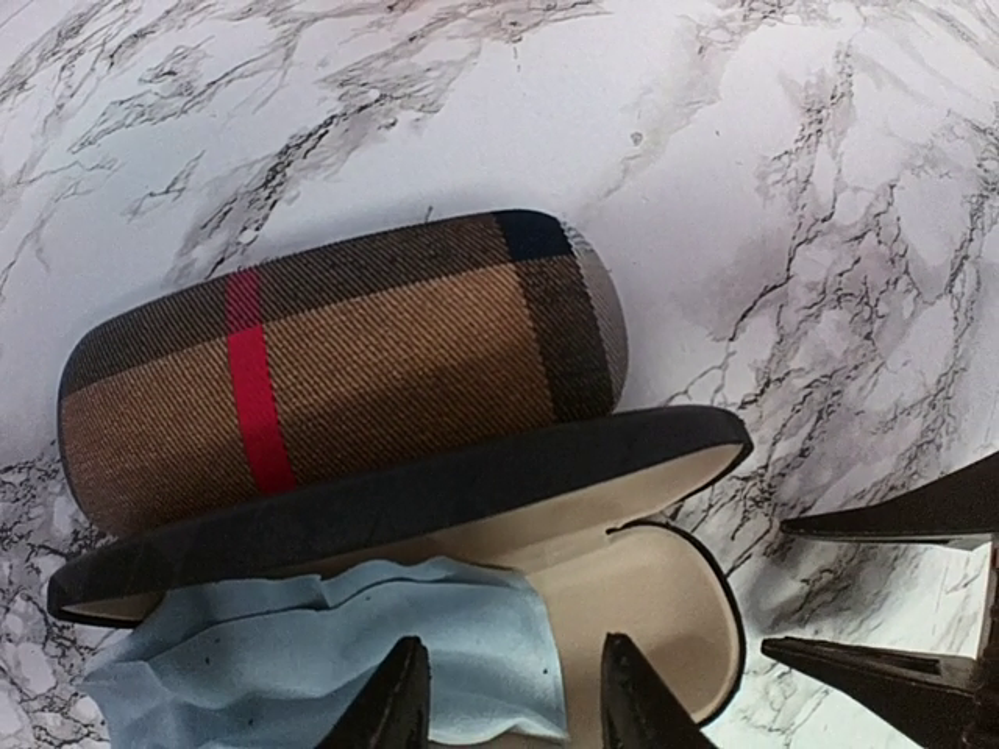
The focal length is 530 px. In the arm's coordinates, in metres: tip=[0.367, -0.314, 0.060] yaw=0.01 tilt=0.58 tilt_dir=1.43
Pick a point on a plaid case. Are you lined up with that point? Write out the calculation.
Plaid case: at (376, 351)
Spot straight below the gripper: (503, 617)
Offset right in the image ≈ -0.027 m
Offset up in the image ≈ 0.062 m
Image right, in the arm's axes = (cos(yaw), sin(yaw)) = (cos(0.01), sin(0.01)) = (1.000, 0.010)
Image up, in the arm's axes = (-sin(yaw), cos(yaw)) = (-0.010, 1.000)
Move = offset right * image right + offset up * image up = -0.027 * (1.000, 0.010) + 0.062 * (-0.010, 1.000) = (-0.028, 0.062) m
Goal = tip + move = (0.367, -0.314) + (-0.028, 0.062) = (0.339, -0.252) m
Distance to move = sqrt((-0.028)^2 + 0.062^2) = 0.068 m
Lined up (within 0.02 m)? 0.068 >= 0.02, so no
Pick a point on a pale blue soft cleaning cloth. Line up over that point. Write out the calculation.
Pale blue soft cleaning cloth: at (244, 663)
Spot straight below the gripper: (503, 617)
Offset right in the image ≈ -0.067 m
Offset up in the image ≈ -0.015 m
Image right, in the arm's axes = (cos(yaw), sin(yaw)) = (cos(0.01), sin(0.01)) = (1.000, 0.010)
Image up, in the arm's axes = (-sin(yaw), cos(yaw)) = (-0.010, 1.000)
Move = offset right * image right + offset up * image up = -0.067 * (1.000, 0.010) + (-0.015) * (-0.010, 1.000) = (-0.067, -0.016) m
Goal = tip + move = (0.367, -0.314) + (-0.067, -0.016) = (0.300, -0.330) m
Distance to move = sqrt((-0.067)^2 + (-0.016)^2) = 0.069 m
Lined up before the move (within 0.02 m)? 0.069 >= 0.02, so no
